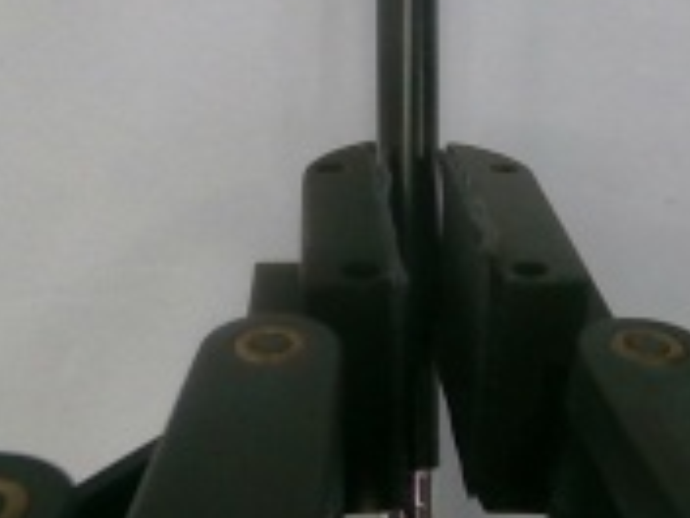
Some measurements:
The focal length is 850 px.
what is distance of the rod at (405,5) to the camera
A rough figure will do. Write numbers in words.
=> Eleven centimetres
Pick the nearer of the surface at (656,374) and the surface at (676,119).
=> The surface at (656,374)
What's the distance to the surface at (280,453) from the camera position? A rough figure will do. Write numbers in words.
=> Six centimetres
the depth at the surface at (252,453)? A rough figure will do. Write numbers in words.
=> Six centimetres
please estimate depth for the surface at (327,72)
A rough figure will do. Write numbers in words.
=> Twelve centimetres
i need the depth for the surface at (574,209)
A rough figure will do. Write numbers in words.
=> Twelve centimetres
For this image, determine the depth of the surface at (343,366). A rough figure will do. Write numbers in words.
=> Eight centimetres
